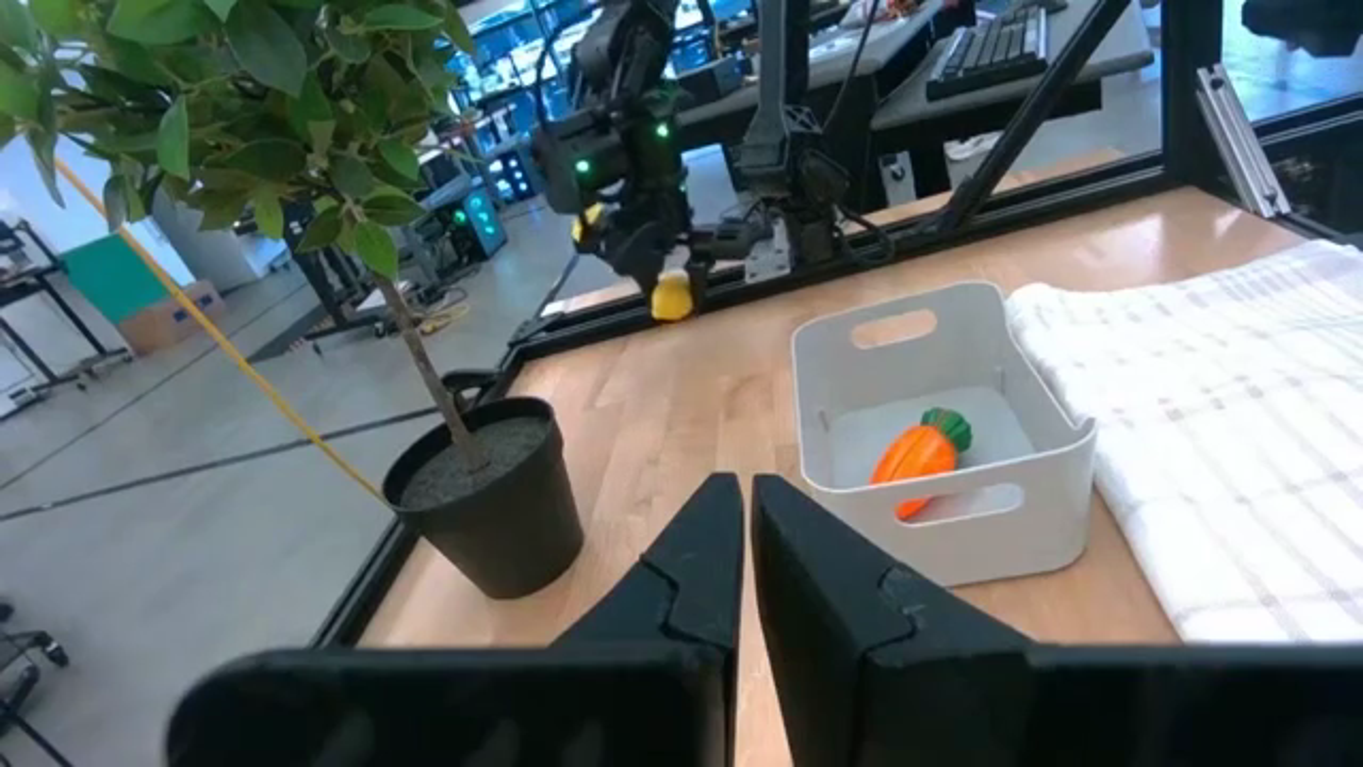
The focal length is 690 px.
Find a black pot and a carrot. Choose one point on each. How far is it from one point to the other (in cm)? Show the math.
Black pot: pixel (503, 531), depth ≈ 42.4 cm
Carrot: pixel (929, 446), depth ≈ 40.5 cm
Gap in the image plane ≈ 26.1 cm
Depth gap = 42.4 - 40.5 = 1.9 cm
Straight-line distance = √(gap in the image plane² + depth gap²) = √(26.1² + 1.9²) = 26.2 cm
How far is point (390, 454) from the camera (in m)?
2.759
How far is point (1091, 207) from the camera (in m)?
0.683
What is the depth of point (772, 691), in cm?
34.0
